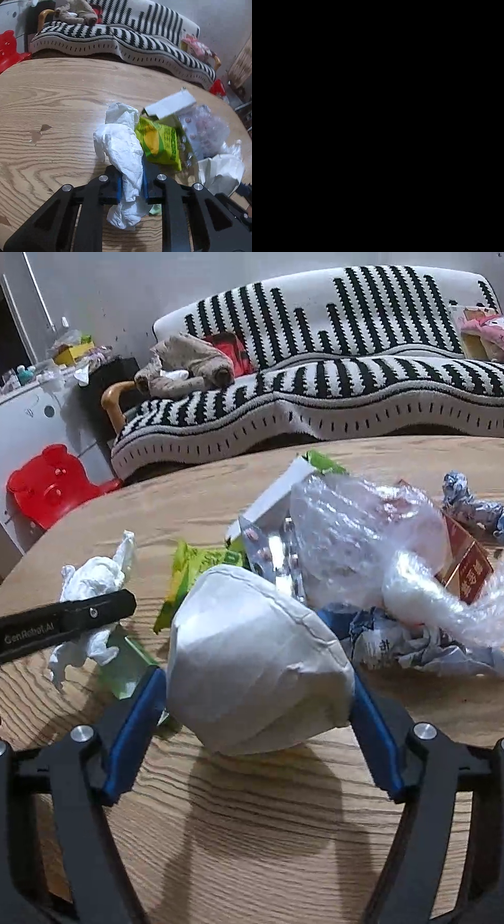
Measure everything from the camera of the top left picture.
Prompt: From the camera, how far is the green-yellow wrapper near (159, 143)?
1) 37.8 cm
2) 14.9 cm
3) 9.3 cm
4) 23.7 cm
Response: 2) 14.9 cm

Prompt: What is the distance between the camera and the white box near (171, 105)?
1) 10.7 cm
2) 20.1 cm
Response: 2) 20.1 cm

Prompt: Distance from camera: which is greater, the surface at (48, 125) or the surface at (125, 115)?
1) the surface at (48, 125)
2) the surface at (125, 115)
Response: 1) the surface at (48, 125)

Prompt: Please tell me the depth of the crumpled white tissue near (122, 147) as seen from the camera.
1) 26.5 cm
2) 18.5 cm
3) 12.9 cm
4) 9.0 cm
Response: 4) 9.0 cm

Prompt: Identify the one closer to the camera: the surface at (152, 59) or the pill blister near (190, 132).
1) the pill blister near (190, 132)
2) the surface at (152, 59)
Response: 1) the pill blister near (190, 132)

